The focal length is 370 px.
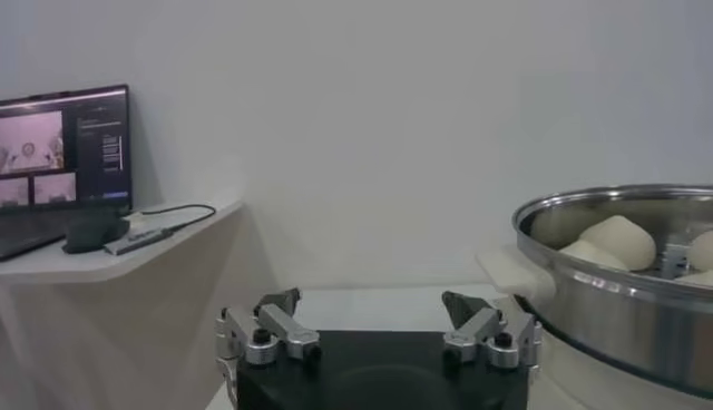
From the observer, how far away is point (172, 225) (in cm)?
53.8

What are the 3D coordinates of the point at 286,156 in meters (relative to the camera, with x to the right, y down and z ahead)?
(-0.138, -0.097, 0.708)

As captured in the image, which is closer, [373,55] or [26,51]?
[373,55]

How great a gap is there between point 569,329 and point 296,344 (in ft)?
0.753

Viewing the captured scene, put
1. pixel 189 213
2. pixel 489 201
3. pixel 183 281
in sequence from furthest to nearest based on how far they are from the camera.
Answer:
pixel 183 281, pixel 489 201, pixel 189 213

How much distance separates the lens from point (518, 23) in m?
0.608

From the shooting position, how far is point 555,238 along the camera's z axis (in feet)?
1.395

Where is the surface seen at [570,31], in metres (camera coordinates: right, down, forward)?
(0.352, -0.289, 0.600)

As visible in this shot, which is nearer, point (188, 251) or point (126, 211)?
point (126, 211)

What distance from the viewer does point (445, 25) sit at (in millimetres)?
624

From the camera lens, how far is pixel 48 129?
75.0 centimetres

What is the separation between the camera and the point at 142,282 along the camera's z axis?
0.816 m

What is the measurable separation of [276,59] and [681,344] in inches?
26.52

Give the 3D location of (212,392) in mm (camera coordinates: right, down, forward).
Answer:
(-344, 437, 856)

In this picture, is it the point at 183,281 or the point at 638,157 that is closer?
the point at 638,157

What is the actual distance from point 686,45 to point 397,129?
476 millimetres

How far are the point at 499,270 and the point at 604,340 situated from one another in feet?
0.295

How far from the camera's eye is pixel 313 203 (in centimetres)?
72.0

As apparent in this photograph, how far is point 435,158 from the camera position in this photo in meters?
0.670

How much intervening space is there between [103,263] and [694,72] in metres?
0.902

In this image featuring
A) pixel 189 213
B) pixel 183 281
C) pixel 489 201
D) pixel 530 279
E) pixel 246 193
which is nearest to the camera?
pixel 530 279

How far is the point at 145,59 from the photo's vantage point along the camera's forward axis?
71.3cm

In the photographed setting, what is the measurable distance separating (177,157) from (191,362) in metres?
0.473
